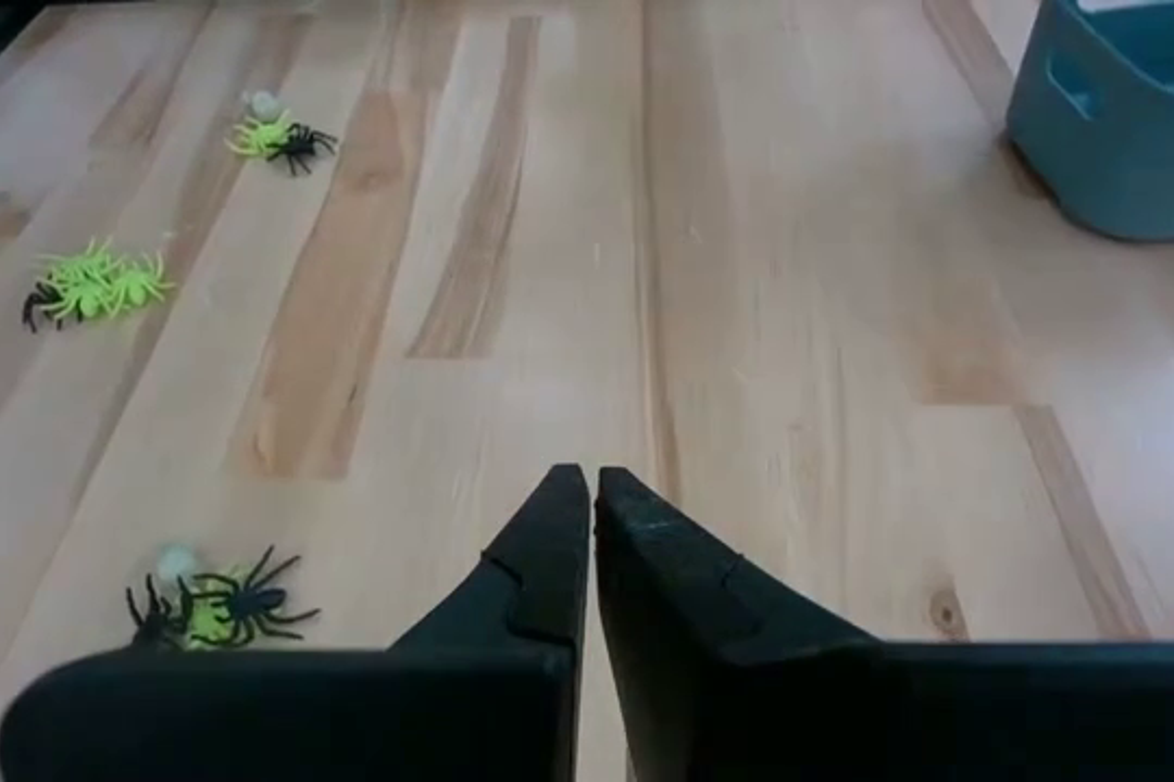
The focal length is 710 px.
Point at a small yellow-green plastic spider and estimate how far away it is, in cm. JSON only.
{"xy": [261, 137], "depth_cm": 33.4}
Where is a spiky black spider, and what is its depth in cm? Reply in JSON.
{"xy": [159, 622], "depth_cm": 19.5}
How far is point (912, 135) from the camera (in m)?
0.30
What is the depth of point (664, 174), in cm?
29.6
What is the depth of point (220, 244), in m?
0.29
